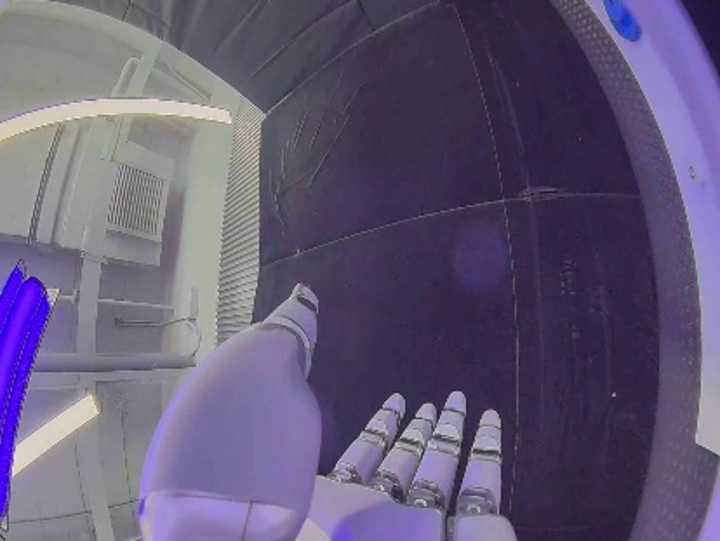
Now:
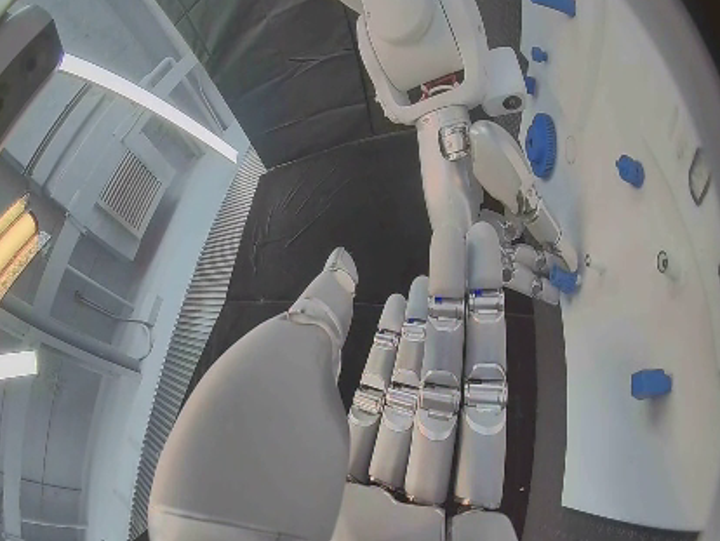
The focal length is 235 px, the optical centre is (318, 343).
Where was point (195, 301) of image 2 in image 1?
[230, 278]
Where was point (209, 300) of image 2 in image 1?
[244, 271]
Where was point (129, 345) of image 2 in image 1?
[179, 345]
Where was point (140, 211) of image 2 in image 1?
[151, 215]
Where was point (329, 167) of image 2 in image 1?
[334, 82]
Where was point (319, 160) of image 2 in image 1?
[320, 80]
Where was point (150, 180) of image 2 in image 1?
[152, 181]
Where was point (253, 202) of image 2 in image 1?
[261, 154]
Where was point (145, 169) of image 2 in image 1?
[143, 174]
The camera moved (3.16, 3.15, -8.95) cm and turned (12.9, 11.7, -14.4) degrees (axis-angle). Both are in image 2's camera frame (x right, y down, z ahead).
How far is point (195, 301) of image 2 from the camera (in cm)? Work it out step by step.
Same point in image 1: (230, 278)
Lens distortion: too large to triangulate
Depth ≈ 154.0 cm
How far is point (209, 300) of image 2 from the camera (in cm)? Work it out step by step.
Same point in image 1: (244, 271)
Lens distortion: too large to triangulate
Depth ≈ 144.6 cm
